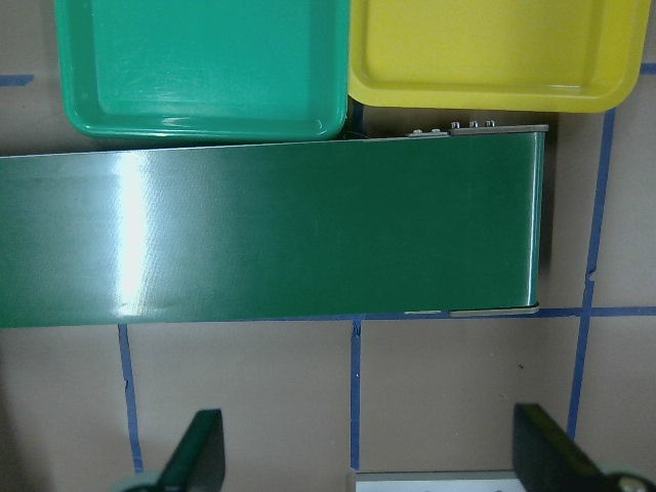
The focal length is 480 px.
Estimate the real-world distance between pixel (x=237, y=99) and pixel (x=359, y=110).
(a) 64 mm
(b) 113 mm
(b)
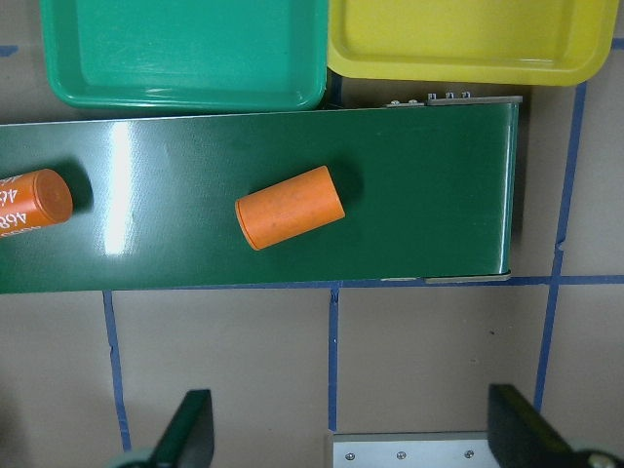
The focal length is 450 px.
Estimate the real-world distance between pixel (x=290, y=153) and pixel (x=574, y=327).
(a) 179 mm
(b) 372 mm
(b)
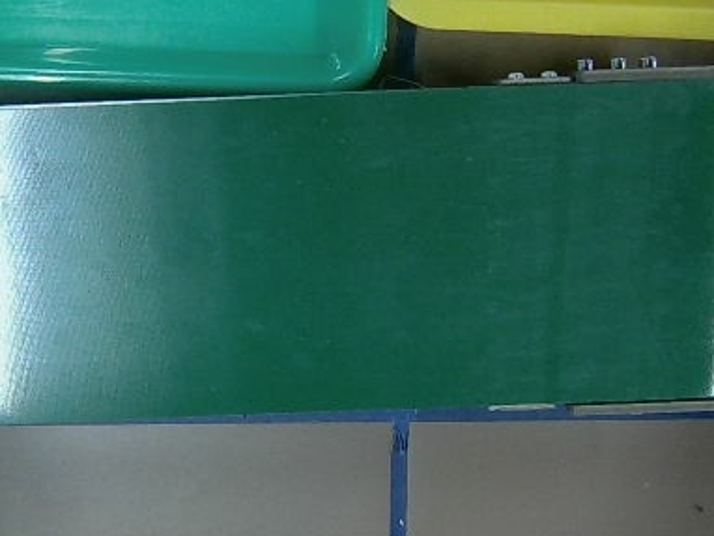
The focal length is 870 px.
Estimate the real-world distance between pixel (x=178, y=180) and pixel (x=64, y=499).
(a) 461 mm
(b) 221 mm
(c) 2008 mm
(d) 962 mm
(b)
